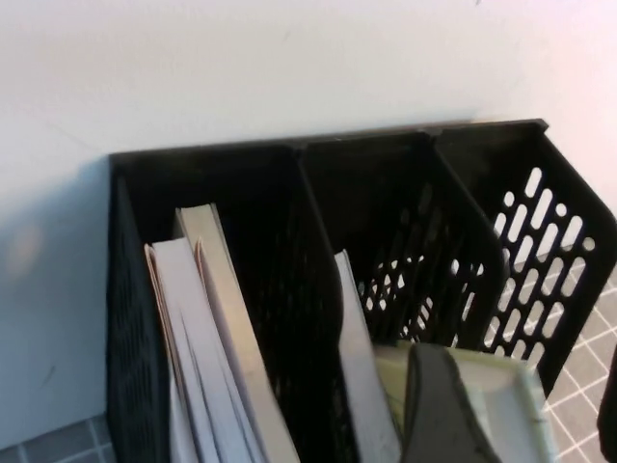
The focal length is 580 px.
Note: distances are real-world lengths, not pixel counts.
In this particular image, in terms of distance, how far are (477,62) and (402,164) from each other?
0.253 feet

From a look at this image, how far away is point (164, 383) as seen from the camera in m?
0.255

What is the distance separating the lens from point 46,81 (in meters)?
0.249

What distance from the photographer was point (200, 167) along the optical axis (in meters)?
0.314

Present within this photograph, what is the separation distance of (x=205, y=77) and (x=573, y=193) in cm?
25.7

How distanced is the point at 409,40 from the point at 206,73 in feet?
0.365

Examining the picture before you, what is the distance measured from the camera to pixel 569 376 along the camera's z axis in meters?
0.629

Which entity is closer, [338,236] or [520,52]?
[520,52]

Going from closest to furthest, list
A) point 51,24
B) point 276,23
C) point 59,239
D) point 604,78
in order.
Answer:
point 51,24
point 276,23
point 59,239
point 604,78

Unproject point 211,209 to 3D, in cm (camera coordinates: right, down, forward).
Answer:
(-5.2, -1.6, 32.5)

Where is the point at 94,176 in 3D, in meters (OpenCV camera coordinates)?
(-0.107, -0.032, 0.298)

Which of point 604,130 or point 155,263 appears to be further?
point 604,130

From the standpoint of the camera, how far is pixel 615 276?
76.2cm

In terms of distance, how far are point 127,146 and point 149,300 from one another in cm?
8.1

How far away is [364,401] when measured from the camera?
10.90 inches

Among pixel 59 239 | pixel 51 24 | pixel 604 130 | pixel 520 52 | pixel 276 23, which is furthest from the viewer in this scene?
pixel 604 130

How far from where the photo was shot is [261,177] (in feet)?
1.109

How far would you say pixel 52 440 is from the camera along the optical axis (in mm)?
446

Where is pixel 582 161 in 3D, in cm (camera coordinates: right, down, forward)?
(24.0, -6.7, 50.7)

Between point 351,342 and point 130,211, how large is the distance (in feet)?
0.416

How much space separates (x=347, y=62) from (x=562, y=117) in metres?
0.210

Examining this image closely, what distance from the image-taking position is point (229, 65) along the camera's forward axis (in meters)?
0.278
